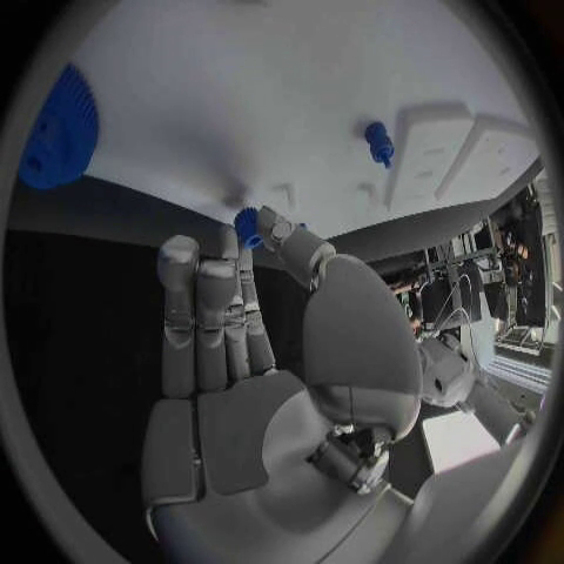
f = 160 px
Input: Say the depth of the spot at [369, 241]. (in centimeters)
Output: Looks like 30.9cm.
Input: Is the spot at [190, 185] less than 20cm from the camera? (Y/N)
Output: Y
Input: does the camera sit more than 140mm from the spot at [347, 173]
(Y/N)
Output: N
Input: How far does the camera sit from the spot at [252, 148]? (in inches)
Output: Its depth is about 3.1in.
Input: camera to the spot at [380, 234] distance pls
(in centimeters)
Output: Maybe 27.3cm.
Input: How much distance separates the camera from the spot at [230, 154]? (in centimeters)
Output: Estimated at 8.0cm.
